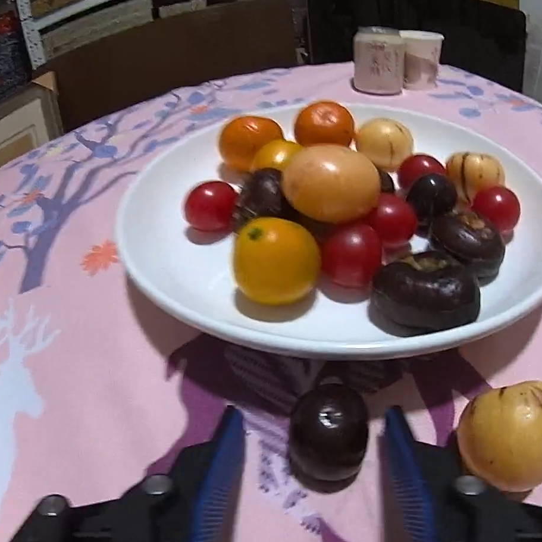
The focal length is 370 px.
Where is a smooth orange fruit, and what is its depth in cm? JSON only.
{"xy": [243, 135], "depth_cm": 21.4}
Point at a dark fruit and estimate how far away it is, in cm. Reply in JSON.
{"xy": [329, 428], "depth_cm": 11.0}
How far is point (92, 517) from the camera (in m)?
0.067
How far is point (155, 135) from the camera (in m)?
0.346
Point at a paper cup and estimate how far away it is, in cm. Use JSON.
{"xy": [422, 47], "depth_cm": 36.4}
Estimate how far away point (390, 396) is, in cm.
14.2
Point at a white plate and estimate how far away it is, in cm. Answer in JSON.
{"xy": [187, 275], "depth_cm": 17.2}
